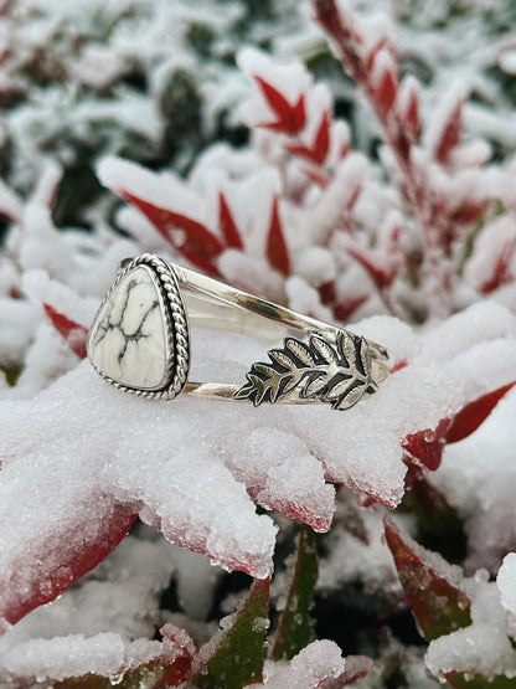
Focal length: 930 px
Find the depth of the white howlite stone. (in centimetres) The white howlite stone has a depth from the camera of 19.1 cm.
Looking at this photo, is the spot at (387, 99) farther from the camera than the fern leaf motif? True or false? true
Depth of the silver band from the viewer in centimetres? By my estimate, the silver band is 18.8 cm from the camera.
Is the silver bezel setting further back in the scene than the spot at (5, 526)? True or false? true
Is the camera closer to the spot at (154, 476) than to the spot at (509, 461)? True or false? true
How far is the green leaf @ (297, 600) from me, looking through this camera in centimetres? The green leaf @ (297, 600) has a depth from the camera of 17.0 cm.
